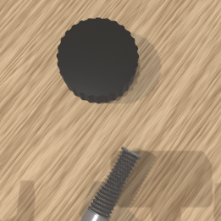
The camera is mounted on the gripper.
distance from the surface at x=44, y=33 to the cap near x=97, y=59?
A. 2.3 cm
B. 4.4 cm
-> B
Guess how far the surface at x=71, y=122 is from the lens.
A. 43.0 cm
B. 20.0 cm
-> B
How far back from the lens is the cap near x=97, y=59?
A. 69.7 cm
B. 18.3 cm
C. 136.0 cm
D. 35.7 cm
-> B
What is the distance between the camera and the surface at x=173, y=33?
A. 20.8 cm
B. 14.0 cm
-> A
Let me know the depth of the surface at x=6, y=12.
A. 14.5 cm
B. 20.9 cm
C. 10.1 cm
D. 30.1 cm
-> B
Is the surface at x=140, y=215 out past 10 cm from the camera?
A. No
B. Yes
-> B
